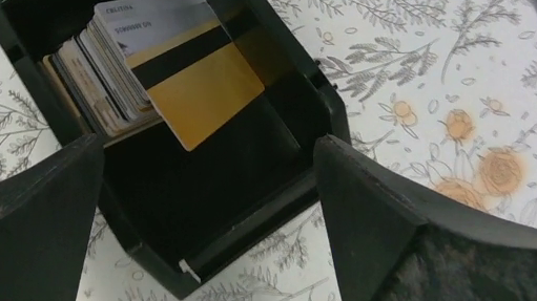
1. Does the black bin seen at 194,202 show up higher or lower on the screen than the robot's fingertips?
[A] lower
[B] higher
[A] lower
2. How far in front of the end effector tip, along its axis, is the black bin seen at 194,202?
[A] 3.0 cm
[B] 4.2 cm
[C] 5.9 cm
[B] 4.2 cm
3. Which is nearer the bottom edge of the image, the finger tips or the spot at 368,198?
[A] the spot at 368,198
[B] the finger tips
[A] the spot at 368,198
